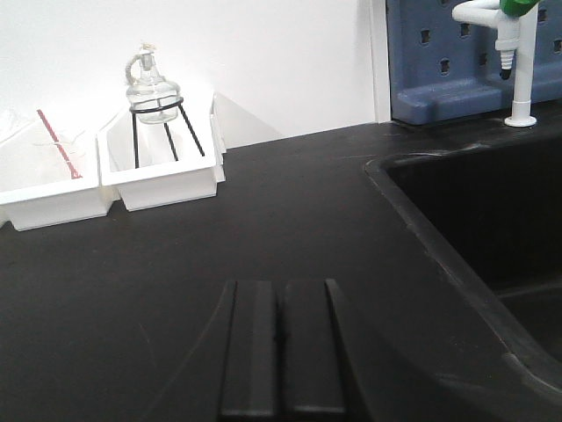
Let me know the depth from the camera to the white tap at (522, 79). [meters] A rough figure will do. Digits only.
0.65
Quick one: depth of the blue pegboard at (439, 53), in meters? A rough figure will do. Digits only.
0.76
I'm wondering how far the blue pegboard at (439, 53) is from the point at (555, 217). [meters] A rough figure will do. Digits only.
0.33
